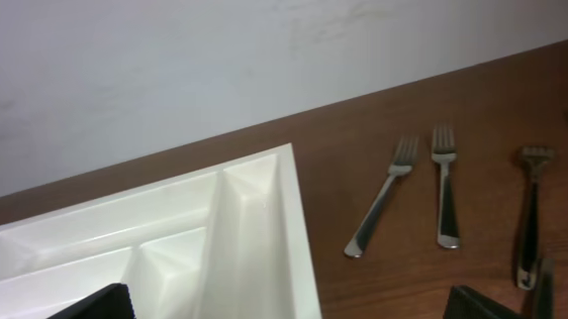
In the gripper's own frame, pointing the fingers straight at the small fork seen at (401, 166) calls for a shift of 0.138 m right and 0.077 m down.
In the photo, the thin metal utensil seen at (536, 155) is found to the right of the gripper.
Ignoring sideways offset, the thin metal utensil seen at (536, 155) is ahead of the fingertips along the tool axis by 0.254 m.
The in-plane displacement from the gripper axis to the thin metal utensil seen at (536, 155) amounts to 0.264 m right and 0.048 m down.
